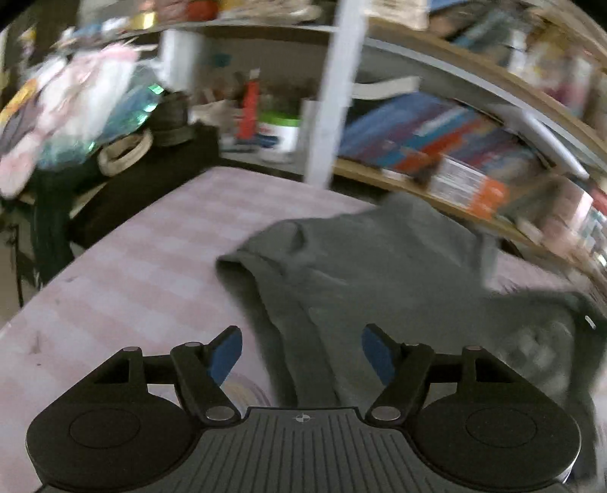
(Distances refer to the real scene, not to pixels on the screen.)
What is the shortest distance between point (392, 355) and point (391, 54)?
73.9 cm

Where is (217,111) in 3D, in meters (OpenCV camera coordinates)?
(-0.197, -0.346, 0.562)

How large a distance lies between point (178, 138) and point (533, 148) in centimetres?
71.1

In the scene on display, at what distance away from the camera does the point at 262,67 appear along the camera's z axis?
659 millimetres

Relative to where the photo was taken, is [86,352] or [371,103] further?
[371,103]

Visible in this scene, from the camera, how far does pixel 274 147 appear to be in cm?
55.4

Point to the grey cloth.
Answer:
(379, 273)

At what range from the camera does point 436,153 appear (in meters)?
0.503

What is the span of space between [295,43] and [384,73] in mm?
258

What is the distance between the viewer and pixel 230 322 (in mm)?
237

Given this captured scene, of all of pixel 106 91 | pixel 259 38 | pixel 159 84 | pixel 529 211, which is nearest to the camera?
pixel 106 91

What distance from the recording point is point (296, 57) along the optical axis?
24.66 inches

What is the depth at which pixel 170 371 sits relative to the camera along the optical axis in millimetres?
82

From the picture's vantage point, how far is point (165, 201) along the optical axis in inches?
14.93

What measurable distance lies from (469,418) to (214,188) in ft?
1.511

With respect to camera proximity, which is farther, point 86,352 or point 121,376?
point 86,352

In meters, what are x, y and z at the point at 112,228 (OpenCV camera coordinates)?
(-0.263, -0.047, 0.323)

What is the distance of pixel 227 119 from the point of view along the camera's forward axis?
1.968ft
